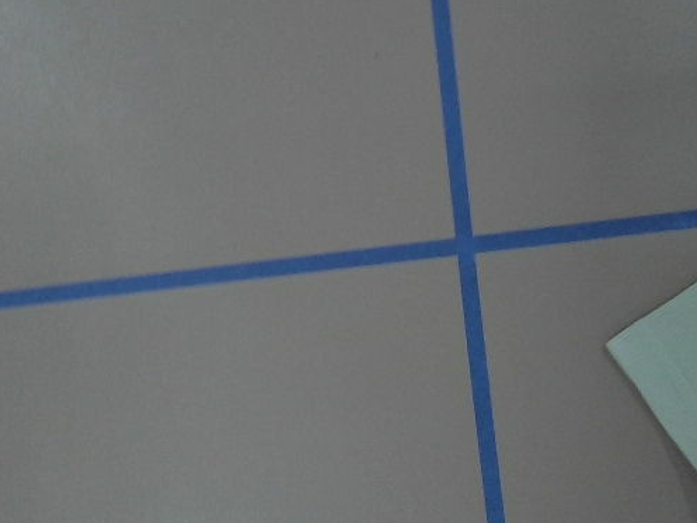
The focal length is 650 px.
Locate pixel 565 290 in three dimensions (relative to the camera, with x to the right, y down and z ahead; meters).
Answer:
(0.122, 0.016, 0.362)

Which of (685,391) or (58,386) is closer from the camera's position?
(685,391)

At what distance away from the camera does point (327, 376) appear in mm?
375

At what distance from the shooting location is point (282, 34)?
1.252 feet

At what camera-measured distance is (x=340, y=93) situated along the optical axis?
377 mm

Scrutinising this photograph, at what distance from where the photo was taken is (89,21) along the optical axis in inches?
15.49

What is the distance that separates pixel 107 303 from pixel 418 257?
0.18 m

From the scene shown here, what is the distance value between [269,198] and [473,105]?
0.13 metres

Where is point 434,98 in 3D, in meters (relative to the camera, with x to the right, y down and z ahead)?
(0.049, -0.093, 0.372)

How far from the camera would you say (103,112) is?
0.39 metres

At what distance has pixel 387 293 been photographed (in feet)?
1.22

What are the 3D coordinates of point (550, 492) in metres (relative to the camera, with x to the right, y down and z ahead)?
(0.113, 0.129, 0.361)

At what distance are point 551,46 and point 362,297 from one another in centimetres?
17.7

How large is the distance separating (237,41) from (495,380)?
0.807ft

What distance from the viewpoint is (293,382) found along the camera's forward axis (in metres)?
0.38

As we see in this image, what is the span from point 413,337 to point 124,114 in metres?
0.21

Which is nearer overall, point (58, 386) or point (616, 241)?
point (616, 241)

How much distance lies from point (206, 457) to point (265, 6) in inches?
10.45

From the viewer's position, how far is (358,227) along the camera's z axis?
0.38 m

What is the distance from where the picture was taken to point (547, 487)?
0.36 metres
